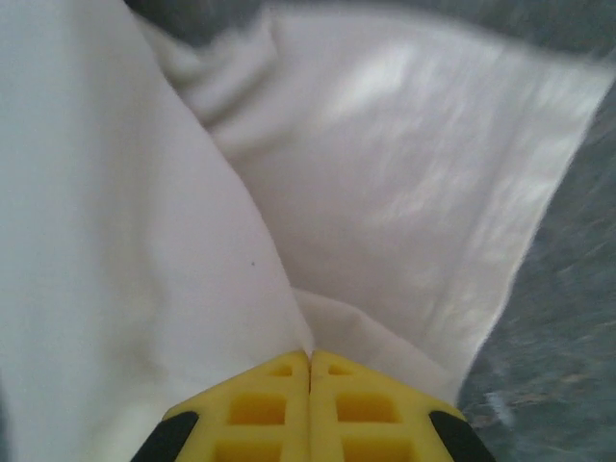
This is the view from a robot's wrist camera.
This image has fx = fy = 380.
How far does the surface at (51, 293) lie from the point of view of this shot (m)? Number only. 0.13
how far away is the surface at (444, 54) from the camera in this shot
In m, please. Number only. 0.14
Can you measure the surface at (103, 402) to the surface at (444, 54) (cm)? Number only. 18
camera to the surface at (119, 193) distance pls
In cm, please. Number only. 13
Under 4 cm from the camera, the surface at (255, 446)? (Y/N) N
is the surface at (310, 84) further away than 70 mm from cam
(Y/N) Y
